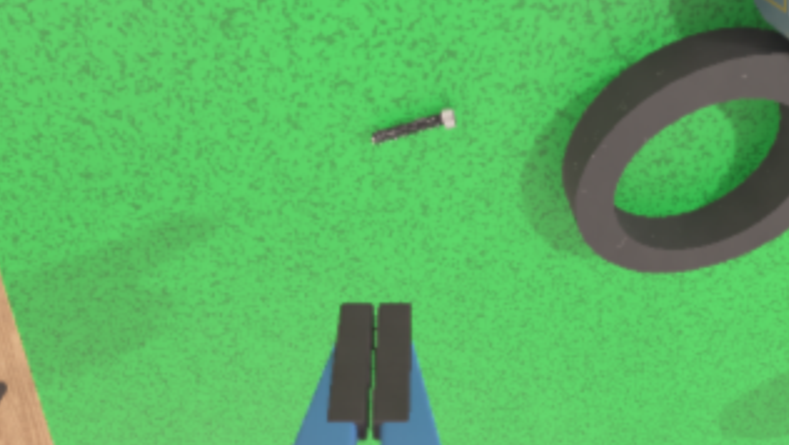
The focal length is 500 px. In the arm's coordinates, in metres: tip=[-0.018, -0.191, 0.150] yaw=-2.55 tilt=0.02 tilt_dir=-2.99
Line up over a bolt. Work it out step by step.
Bolt: at (415, 126)
Spot straight below the gripper: (383, 120)
Gap right in the image: about 0.013 m
Gap up in the image: about 0.001 m
Image right, in the arm's axes = (cos(yaw), sin(yaw)) = (cos(-2.55), sin(-2.55)) = (-0.830, -0.558)
Image up, in the arm's axes = (-sin(yaw), cos(yaw)) = (0.558, -0.830)
Move = gap right * image right + gap up * image up = 0.013 * (-0.830, -0.558) + 0.001 * (0.558, -0.830) = (-0.010, -0.008) m
Goal = tip + move = (-0.018, -0.191) + (-0.010, -0.008) = (-0.028, -0.199) m
Length of the move = sqrt((-0.010)^2 + (-0.008)^2) = 0.013 m
Already lined up (within 0.02 m)? 0.013 < 0.02, so yes
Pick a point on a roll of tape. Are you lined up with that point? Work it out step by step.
Roll of tape: at (692, 86)
Spot straight below the gripper: (383, 120)
Gap right in the image: about 0.110 m
Gap up in the image: about 0.026 m
Image right, in the arm's axes = (cos(yaw), sin(yaw)) = (cos(-2.55), sin(-2.55)) = (-0.830, -0.558)
Image up, in the arm's axes = (-sin(yaw), cos(yaw)) = (0.558, -0.830)
Move = gap right * image right + gap up * image up = 0.110 * (-0.830, -0.558) + 0.026 * (0.558, -0.830) = (-0.077, -0.083) m
Goal = tip + move = (-0.018, -0.191) + (-0.077, -0.083) = (-0.095, -0.274) m
Length of the move = sqrt((-0.077)^2 + (-0.083)^2) = 0.113 m
Lined up (within 0.02 m)? 0.113 >= 0.02, so no
